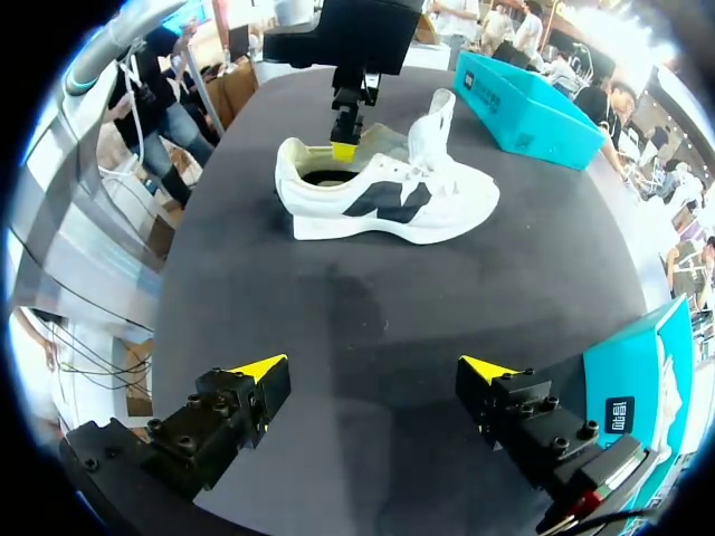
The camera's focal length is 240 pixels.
Query: Is it point (411, 443) or point (458, 169) that's farther from the camera?
Result: point (458, 169)
Query: What's the z-distance of point (297, 118) from the camera? Answer in cm. Roughly is fine. Spell it out.
Result: forty-three centimetres
Query: How far is point (248, 319) from where the picture was taken? Answer in cm. Roughly is fine. Spell it out.
Result: twenty-five centimetres
